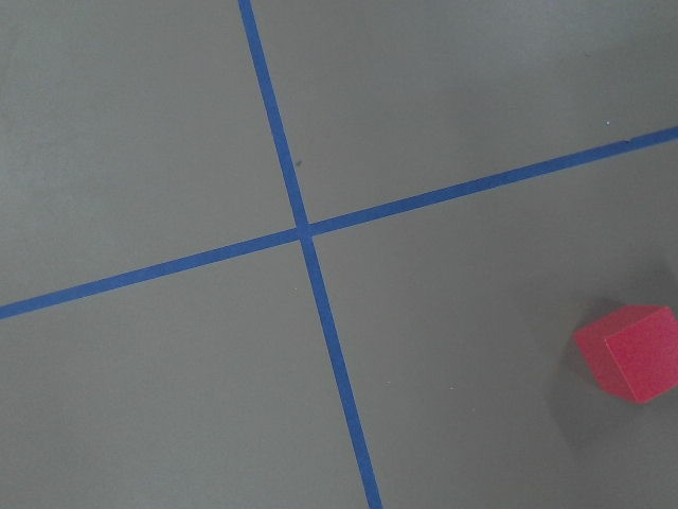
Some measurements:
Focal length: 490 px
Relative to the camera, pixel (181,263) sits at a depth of 39.0 centimeters.
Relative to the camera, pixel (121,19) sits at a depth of 40.8 centimeters.
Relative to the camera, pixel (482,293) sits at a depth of 38.3 centimeters.
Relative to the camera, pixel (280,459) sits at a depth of 37.6 centimeters.
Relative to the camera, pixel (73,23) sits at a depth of 40.8 centimeters.
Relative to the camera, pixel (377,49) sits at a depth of 40.1 centimeters.
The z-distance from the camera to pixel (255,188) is 39.4 centimeters.
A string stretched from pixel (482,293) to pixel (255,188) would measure 19.7 centimeters.
